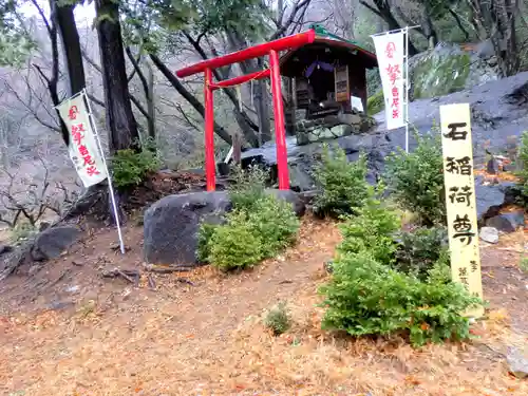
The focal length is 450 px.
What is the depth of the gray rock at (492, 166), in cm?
747.3
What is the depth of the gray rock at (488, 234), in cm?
580.9
